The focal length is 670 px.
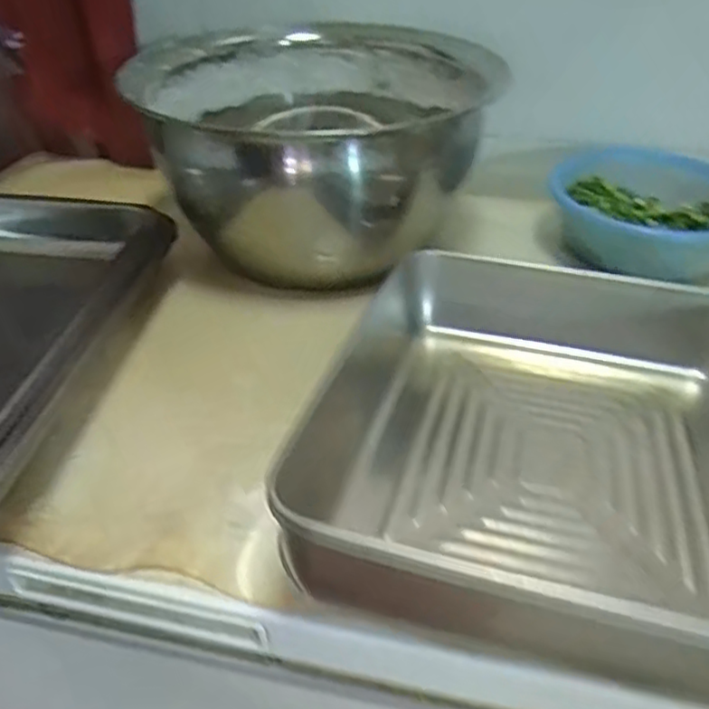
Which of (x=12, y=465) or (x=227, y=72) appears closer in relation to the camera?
(x=12, y=465)

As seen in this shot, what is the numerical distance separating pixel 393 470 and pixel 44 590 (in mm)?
211

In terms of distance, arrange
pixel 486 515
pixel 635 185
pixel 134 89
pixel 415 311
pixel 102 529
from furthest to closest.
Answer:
pixel 635 185 → pixel 134 89 → pixel 415 311 → pixel 102 529 → pixel 486 515

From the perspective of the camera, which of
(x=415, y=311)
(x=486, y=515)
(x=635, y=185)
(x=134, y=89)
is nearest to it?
(x=486, y=515)

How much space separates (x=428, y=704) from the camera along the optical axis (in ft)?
1.201

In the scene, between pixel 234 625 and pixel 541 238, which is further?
pixel 541 238

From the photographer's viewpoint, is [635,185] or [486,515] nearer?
[486,515]

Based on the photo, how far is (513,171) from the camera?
660 mm

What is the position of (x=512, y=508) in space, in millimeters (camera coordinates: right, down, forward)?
(82, 80, 348)

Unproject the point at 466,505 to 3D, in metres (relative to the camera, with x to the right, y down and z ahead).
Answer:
(0.058, 0.078, 0.347)

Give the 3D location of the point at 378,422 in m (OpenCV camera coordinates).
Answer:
(0.014, 0.041, 0.398)

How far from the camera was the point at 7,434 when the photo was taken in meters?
0.358

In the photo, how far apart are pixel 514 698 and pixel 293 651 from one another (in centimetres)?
11.7

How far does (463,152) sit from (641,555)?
0.331m

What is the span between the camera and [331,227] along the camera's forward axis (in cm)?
52.6

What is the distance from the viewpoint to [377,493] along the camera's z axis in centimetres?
35.2

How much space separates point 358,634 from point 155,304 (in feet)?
1.116

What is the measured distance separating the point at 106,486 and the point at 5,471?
79 millimetres

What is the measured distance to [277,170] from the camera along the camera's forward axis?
1.661ft

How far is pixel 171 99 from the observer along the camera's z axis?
2.011 ft

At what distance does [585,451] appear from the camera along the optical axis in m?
0.394

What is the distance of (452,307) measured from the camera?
0.500 metres

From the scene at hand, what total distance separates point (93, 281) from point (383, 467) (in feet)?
1.151
